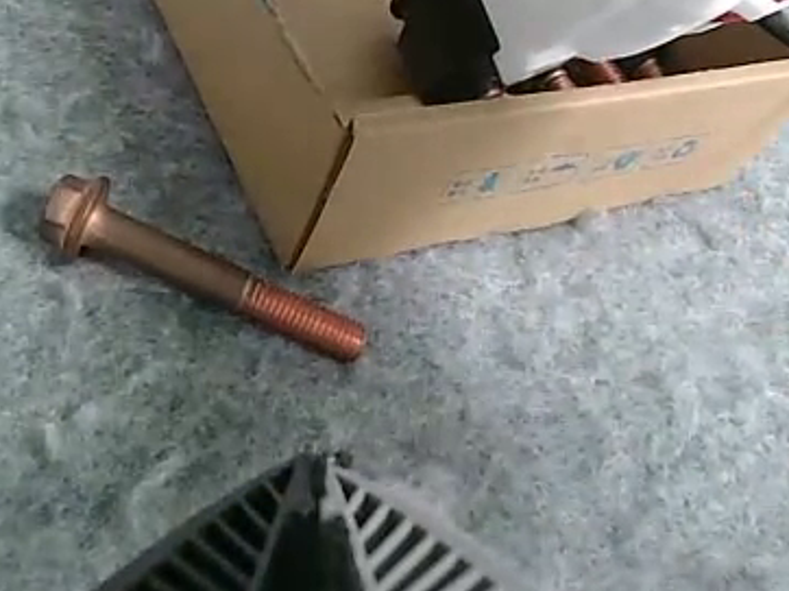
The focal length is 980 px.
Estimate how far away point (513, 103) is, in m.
0.210
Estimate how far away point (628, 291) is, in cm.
26.4
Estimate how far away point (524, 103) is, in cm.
21.1
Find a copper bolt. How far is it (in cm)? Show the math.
Location: (79, 223)
Endpoints: (46, 201), (359, 322)
Span in pixels = √((359 − 46)² + (322 − 201)²) = 336 px
Actual span ≈ 7.2 cm
Depth = focal length × actual span ÷ span in pixels = 980 × 7.2 ÷ 336 = 21.0 cm
